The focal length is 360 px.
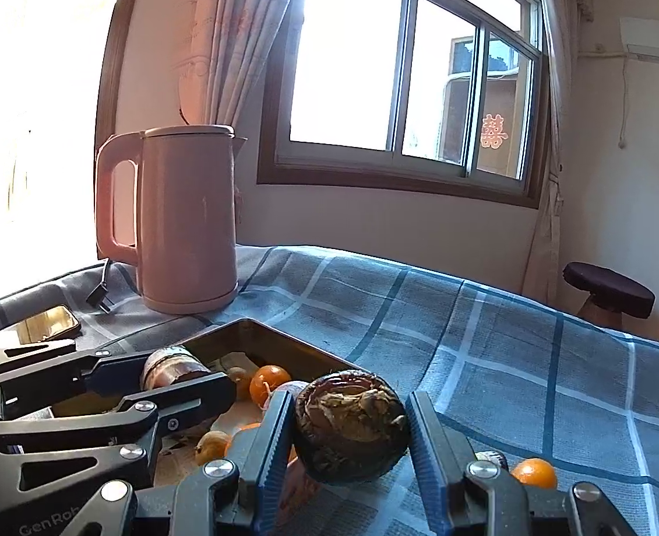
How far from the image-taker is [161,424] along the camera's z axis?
0.363 ft

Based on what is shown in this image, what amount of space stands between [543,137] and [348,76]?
1.434 meters

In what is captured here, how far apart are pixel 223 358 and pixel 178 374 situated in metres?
0.180

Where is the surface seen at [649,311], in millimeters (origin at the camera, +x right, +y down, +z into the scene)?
(1741, 178, 1356)

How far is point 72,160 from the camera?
0.872 metres

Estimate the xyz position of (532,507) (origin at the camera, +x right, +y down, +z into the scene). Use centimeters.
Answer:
(4.6, 5.3, 5.7)

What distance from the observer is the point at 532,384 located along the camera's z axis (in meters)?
0.302

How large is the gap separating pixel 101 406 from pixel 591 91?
114.09 inches

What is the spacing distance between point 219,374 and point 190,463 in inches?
4.40

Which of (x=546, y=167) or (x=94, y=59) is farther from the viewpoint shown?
(x=546, y=167)

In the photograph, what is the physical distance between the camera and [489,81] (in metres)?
1.717

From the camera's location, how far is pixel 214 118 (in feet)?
3.161

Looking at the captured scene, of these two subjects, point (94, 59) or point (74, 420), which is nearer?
point (74, 420)

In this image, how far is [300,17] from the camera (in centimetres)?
105.1

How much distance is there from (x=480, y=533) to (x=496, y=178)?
2150 millimetres

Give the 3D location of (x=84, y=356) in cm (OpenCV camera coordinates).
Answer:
(-11.5, 3.8, 13.5)

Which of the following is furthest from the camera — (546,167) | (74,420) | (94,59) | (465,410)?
(546,167)

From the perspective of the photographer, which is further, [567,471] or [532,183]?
[532,183]

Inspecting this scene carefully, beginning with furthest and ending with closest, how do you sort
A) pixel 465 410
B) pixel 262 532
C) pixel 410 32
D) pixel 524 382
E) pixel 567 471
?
pixel 410 32 → pixel 524 382 → pixel 465 410 → pixel 567 471 → pixel 262 532

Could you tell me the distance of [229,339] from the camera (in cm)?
31.2

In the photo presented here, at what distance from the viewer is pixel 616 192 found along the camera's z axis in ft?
5.834

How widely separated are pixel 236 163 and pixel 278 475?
116.2cm

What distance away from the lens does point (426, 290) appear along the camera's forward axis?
42.6cm
